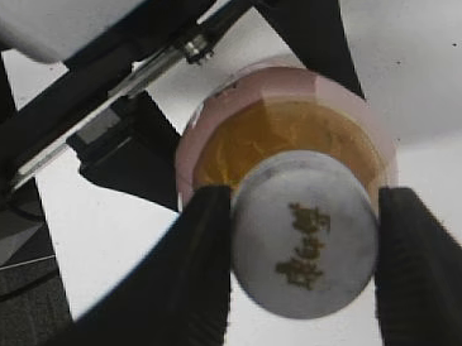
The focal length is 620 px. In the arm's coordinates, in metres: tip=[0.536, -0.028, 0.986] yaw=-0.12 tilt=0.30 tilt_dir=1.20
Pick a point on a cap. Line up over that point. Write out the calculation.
Cap: at (304, 232)
Where the gripper would land: (307, 235)
Error right in the image ≈ -0.002 m
Error up in the image ≈ 0.006 m
Image right, in the arm's axes = (cos(yaw), sin(yaw)) = (cos(-0.12), sin(-0.12)) = (0.993, -0.120)
Image up, in the arm's axes = (-sin(yaw), cos(yaw)) = (0.120, 0.993)
Move = error right · image right + error up · image up = -0.002 · (0.993, -0.120) + 0.006 · (0.120, 0.993) = (-0.001, 0.006) m
New position = tip + move = (0.536, -0.028) + (-0.001, 0.006) = (0.535, -0.022) m
Distance to move = √((-0.001)² + 0.006²) = 0.006 m
Lined up before the move (within 0.02 m)? 0.006 < 0.02, so yes
